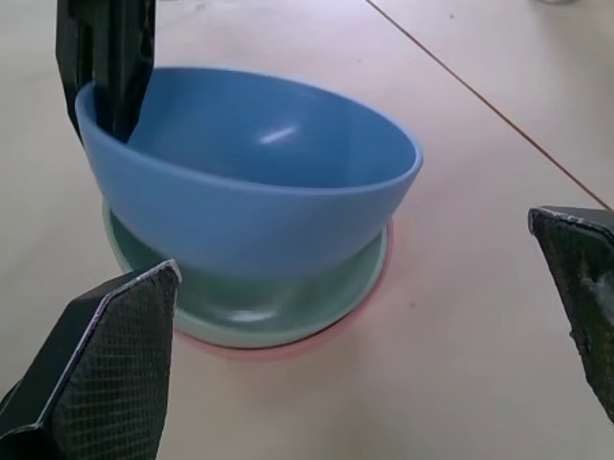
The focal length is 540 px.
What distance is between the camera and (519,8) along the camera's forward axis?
45.8 centimetres

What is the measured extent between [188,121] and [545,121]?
10.79 inches

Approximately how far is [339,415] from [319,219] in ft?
0.39

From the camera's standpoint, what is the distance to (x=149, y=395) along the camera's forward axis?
0.08 metres

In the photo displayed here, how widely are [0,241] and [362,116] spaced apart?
0.22 m

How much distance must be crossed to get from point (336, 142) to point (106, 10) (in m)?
0.12

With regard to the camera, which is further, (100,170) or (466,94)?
(466,94)

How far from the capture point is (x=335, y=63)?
0.41m

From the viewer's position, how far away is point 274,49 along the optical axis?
41.3 centimetres

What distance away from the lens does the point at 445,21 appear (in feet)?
1.46

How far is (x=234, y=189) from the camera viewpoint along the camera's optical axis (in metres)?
0.16

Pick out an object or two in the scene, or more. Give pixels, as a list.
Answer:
- pink bowl [275,350]

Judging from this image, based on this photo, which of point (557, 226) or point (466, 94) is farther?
point (466, 94)

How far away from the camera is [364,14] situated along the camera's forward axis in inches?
17.55

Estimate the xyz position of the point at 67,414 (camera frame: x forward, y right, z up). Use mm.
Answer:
(62, -28, -21)

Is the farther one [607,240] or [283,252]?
[283,252]

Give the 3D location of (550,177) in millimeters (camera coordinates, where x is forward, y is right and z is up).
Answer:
(350, 160, 34)

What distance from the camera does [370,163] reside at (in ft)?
0.83
